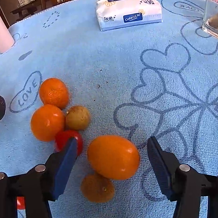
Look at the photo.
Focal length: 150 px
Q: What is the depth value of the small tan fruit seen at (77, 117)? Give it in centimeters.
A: 13.7 centimetres
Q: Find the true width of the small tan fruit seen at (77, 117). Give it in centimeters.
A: 2.5 centimetres
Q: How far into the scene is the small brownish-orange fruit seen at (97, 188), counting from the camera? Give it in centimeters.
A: 9.8 centimetres
